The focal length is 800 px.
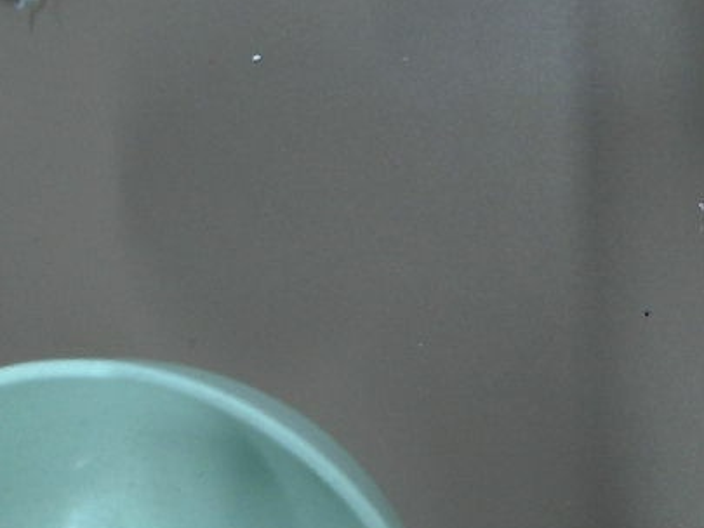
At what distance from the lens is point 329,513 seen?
0.206m

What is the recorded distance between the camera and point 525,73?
304mm

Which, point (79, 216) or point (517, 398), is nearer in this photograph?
point (517, 398)

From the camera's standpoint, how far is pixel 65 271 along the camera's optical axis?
1.174ft

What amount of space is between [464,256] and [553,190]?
42mm

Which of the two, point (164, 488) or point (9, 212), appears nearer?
point (164, 488)

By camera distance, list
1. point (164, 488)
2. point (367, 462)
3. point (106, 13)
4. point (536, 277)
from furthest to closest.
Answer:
point (106, 13) > point (367, 462) > point (536, 277) > point (164, 488)

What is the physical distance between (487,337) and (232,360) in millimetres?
107

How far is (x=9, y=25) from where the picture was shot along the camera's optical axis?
0.361 metres

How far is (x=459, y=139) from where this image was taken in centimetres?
31.1

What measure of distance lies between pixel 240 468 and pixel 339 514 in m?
0.029

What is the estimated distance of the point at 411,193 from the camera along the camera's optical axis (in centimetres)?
31.7

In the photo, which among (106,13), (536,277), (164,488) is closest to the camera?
(164,488)

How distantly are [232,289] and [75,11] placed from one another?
0.139 m

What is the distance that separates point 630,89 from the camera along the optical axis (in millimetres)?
294

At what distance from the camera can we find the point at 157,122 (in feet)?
1.129

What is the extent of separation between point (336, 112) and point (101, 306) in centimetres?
13.3

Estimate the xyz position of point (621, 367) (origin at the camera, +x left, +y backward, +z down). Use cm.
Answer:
(-10.1, -29.9, 3.9)

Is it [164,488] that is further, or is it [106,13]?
[106,13]

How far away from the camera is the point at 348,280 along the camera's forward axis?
325 millimetres

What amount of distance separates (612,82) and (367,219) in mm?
106

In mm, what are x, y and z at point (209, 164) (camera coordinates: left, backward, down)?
(59, -339, -42)

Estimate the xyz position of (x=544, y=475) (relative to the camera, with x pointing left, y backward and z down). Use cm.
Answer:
(-7.4, -30.7, 8.2)
